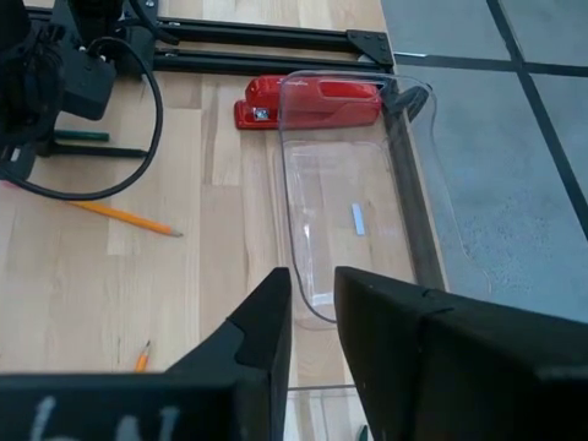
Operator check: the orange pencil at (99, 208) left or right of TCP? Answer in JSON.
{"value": "left"}
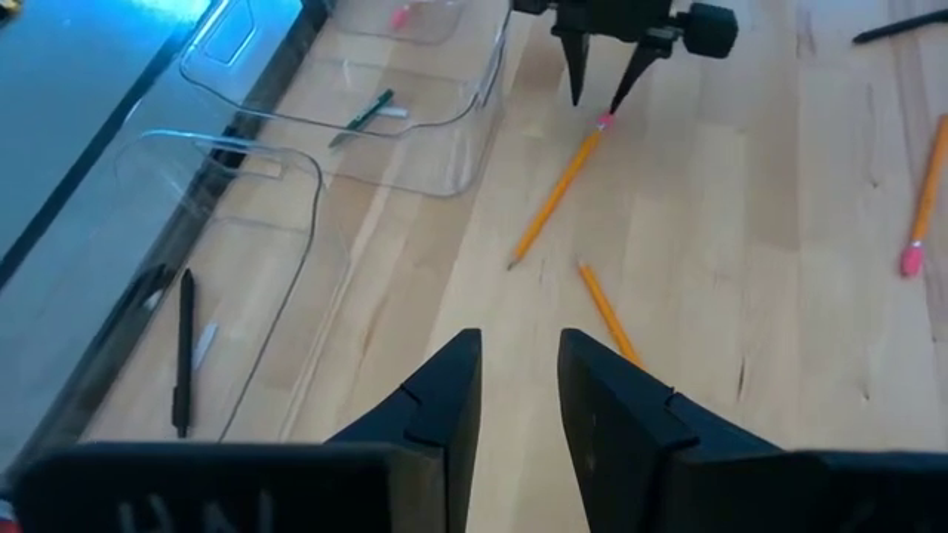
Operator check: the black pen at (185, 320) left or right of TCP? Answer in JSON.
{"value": "left"}
